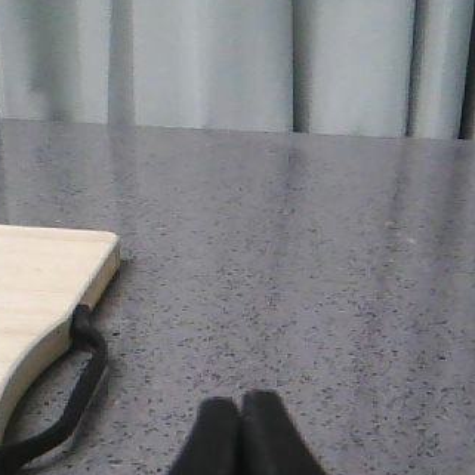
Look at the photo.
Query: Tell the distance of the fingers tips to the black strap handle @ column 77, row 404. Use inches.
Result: 6.4
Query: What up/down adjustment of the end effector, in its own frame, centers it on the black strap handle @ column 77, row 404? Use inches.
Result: down by 2.9
